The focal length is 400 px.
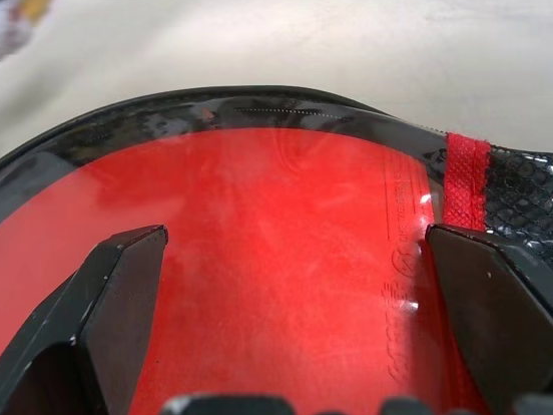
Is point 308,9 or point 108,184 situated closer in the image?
point 108,184

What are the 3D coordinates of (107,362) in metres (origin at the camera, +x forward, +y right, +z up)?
(0.064, -0.028, -0.026)

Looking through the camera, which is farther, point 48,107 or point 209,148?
point 48,107

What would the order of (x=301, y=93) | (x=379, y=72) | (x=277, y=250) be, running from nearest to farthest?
(x=277, y=250) → (x=301, y=93) → (x=379, y=72)

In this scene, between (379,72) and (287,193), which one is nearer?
(287,193)

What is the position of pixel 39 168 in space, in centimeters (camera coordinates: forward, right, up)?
(13.4, -8.3, 1.3)

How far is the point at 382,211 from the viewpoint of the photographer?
113mm

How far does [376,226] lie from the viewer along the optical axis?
0.11 metres

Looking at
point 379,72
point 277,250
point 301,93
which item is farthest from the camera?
point 379,72

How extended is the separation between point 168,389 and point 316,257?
1.96 inches

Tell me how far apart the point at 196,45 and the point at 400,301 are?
0.531ft

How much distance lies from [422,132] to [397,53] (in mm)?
75

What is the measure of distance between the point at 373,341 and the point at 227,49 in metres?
0.16

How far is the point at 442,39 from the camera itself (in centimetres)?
18.0

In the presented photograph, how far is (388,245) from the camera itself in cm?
10.8

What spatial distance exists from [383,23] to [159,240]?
0.517 ft

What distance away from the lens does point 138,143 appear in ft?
0.45

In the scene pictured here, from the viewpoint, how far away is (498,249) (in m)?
0.08

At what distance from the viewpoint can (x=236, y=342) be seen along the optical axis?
98 mm

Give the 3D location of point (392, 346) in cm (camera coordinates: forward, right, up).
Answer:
(9.4, 2.7, -3.3)

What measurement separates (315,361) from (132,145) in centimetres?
9.4

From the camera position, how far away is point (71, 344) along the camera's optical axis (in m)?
0.06

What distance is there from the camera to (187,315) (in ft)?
0.34
